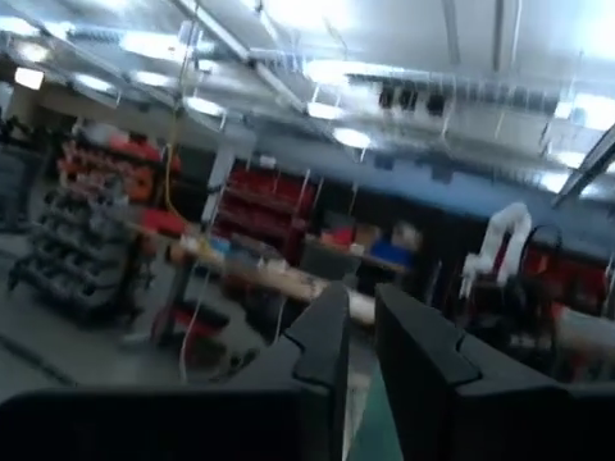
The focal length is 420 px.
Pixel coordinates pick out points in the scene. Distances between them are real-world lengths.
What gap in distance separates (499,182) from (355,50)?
239.1 cm

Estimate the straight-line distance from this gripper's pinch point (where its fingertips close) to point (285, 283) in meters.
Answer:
2.420

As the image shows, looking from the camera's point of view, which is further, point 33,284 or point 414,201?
point 414,201

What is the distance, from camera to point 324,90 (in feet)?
15.456

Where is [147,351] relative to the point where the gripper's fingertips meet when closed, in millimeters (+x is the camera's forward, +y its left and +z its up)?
(2922, 1165, -856)

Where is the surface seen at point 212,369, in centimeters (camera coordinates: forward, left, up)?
(299.9, 68.4, -100.0)

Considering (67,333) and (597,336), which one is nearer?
(597,336)

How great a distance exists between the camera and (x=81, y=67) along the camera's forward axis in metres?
5.595

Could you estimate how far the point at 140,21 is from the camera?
15.141 ft

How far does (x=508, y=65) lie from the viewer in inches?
135.46

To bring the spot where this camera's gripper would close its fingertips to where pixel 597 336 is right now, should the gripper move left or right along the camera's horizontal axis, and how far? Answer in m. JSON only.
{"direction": "right", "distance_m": 1.514}

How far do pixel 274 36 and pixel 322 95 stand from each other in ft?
2.816

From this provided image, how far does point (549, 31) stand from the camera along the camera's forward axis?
2.933 metres

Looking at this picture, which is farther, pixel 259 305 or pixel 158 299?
pixel 158 299

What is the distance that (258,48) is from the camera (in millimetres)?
4545

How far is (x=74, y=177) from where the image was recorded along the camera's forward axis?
3.487 m

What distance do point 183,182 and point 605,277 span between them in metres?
4.011

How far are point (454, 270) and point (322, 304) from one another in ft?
17.041

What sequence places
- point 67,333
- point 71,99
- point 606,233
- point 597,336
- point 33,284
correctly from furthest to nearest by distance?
point 71,99, point 606,233, point 33,284, point 67,333, point 597,336

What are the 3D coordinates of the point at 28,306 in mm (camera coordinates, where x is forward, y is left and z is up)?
(3165, 2086, -572)

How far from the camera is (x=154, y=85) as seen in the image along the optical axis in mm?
5727

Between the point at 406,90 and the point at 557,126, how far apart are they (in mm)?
1473

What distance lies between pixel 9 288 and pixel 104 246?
973 millimetres

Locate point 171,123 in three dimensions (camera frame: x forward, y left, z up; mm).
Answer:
(5914, 1912, 1503)

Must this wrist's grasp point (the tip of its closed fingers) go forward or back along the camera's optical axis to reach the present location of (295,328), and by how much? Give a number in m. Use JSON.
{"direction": "back", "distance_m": 0.030}

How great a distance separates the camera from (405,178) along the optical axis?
5.276 meters

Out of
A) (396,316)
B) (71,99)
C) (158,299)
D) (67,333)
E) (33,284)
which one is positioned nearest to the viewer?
(396,316)
